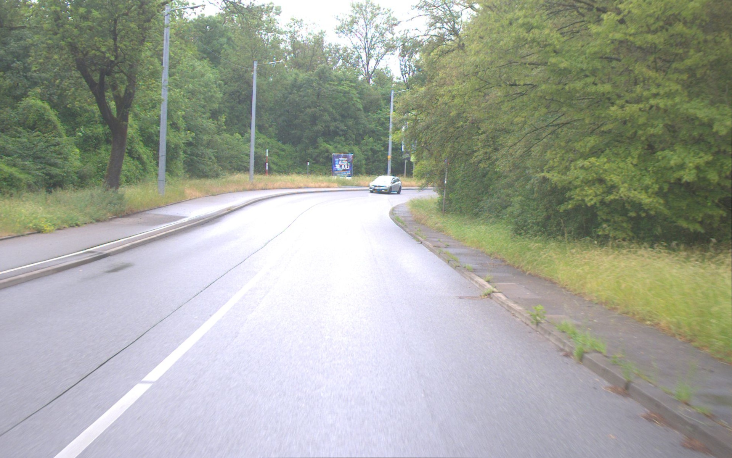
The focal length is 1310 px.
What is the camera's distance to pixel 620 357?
12572 millimetres

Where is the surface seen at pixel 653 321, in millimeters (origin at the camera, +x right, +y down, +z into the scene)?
(3549, 1186, 16003)

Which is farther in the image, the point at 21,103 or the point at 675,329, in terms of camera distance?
the point at 21,103

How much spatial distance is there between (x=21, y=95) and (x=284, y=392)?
58460mm

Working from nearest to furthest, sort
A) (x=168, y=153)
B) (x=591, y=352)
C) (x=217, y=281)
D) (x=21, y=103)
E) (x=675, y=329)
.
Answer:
1. (x=591, y=352)
2. (x=675, y=329)
3. (x=217, y=281)
4. (x=21, y=103)
5. (x=168, y=153)

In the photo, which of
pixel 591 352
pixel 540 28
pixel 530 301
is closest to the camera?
pixel 591 352

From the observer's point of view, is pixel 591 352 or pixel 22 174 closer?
pixel 591 352

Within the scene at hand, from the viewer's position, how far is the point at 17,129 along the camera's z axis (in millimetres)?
59161

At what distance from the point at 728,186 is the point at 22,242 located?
1534 centimetres

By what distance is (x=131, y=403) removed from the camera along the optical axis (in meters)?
9.78

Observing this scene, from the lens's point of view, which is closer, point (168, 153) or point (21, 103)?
point (21, 103)

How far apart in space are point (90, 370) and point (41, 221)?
2362 centimetres

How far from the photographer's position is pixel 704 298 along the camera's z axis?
47.9 ft

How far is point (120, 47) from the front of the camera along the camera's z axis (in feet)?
143

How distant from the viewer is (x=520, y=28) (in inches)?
1012

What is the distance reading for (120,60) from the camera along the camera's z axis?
4516cm

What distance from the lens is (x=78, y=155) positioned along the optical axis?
60222mm

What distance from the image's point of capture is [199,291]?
66.4 ft

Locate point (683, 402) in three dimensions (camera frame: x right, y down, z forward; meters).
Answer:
(2.38, 1.32, 9.71)

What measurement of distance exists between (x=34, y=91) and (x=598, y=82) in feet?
149

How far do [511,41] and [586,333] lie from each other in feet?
42.2

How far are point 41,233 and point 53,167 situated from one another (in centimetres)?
2479

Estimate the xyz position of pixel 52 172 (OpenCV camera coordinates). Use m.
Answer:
(-13.29, -2.21, 55.75)
